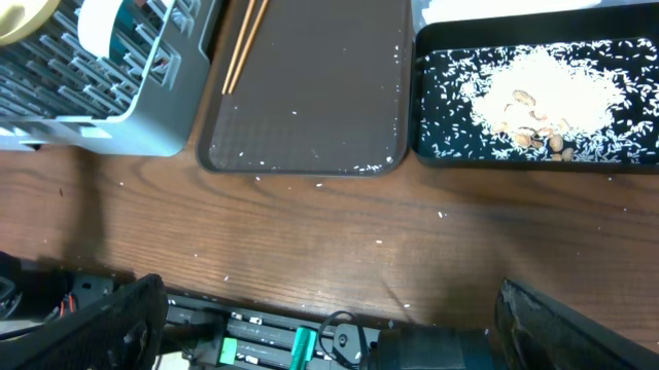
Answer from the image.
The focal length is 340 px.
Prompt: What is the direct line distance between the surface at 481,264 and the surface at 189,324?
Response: about 0.327 metres

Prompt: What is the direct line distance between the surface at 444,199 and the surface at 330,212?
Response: about 0.133 metres

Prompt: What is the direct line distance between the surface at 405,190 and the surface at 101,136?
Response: about 0.426 metres

